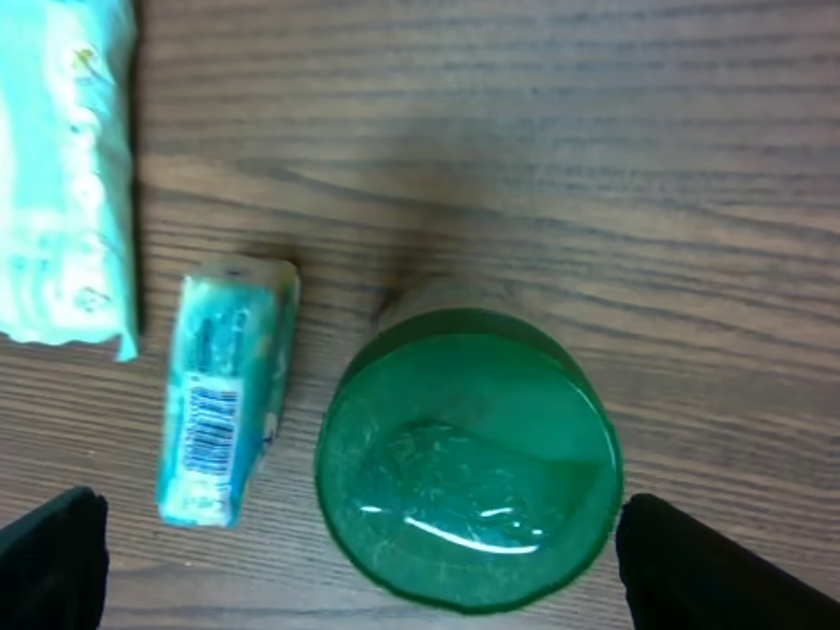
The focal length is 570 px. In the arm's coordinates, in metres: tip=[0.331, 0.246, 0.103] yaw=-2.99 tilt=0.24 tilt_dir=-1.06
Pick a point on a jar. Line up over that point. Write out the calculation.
Jar: at (468, 459)
Going straight down, the gripper lands at: (387, 452)
Gap right in the picture ≈ 0.017 m
Gap up in the picture ≈ -0.001 m
Picture right, in the arm's axes = (cos(yaw), sin(yaw)) = (cos(-2.99), sin(-2.99)) = (-0.989, -0.151)
Picture up, in the arm's axes = (-sin(yaw), cos(yaw)) = (0.151, -0.989)
Move = gap right × picture right + gap up × picture up = 0.017 × (-0.989, -0.151) + (-0.001) × (0.151, -0.989) = (-0.017, -0.002) m
New position = tip + move = (0.331, 0.246) + (-0.017, -0.002) = (0.314, 0.244) m
Length of the move = √((-0.017)² + (-0.002)²) = 0.017 m
Lined up already (within 0.02 m)? 0.017 < 0.02, so yes
